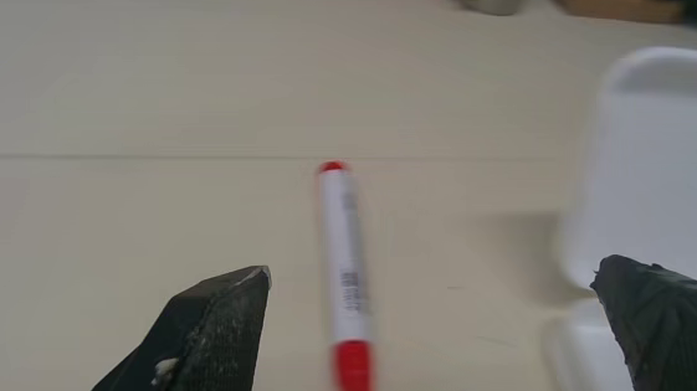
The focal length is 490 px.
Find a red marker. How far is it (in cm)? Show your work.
Position in the image: (342, 304)
Endpoints: (329, 306), (367, 303)
Size in the image = √((367 − 329)² + (306 − 303)²) = 38 px
Physical size ≈ 1.6 cm
Depth = focal length × physical size / size in the image = 490 × 1.6 / 38 = 20.6 cm
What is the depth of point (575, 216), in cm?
19.9
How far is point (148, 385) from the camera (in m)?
0.060
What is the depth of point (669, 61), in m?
0.170
